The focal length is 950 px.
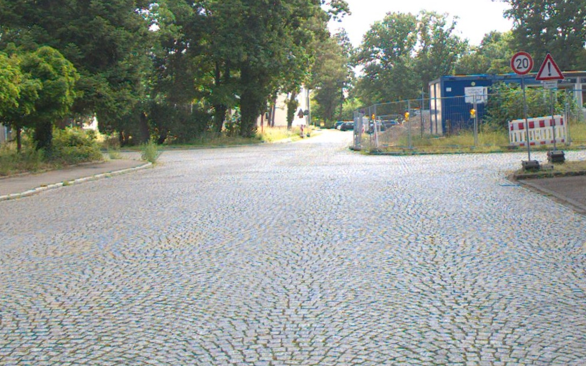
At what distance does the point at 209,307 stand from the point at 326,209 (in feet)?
27.9

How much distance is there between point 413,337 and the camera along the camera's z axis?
655 centimetres

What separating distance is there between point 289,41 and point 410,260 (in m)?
64.3

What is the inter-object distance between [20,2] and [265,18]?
32811mm

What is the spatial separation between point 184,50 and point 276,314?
216 feet

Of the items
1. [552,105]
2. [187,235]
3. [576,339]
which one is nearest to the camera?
[576,339]

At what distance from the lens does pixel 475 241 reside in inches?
463

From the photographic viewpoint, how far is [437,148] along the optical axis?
37121 millimetres

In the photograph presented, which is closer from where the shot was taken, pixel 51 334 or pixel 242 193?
pixel 51 334

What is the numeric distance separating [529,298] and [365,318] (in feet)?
5.32

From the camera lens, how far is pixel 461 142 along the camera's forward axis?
37661mm

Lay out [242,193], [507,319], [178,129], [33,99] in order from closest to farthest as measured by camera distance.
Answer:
[507,319] < [242,193] < [33,99] < [178,129]

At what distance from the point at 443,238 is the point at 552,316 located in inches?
193

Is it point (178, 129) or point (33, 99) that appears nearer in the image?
point (33, 99)

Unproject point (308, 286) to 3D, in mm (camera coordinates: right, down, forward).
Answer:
(149, 919, 8925)

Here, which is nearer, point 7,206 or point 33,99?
point 7,206

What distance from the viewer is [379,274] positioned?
9321 mm

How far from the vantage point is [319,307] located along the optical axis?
781 centimetres

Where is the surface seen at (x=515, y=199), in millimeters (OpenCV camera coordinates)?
(4271, 301, 17985)

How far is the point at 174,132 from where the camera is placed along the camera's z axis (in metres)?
71.9

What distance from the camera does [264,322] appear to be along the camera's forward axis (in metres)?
7.30

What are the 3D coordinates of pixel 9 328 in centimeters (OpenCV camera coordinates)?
(-209, 102, 728)

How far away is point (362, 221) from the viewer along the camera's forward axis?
1428 centimetres
